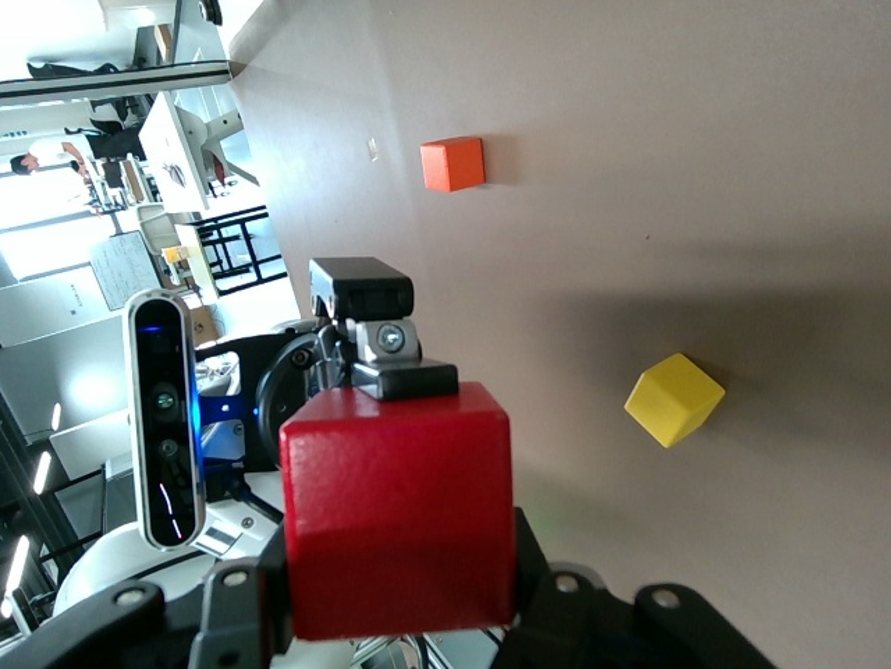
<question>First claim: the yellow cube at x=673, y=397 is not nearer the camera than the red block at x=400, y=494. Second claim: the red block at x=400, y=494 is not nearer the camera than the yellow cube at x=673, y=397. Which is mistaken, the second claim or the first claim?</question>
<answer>The second claim</answer>
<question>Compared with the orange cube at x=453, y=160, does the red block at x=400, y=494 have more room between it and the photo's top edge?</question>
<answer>Yes</answer>
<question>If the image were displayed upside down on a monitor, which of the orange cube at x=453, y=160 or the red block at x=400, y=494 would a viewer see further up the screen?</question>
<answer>The red block</answer>
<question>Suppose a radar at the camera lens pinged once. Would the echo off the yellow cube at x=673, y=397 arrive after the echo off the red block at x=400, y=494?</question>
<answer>Yes</answer>
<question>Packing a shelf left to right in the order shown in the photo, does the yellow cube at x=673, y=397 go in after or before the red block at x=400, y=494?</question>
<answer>After</answer>
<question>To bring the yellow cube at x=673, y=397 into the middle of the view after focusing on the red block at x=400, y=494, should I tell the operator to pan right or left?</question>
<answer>Right</answer>
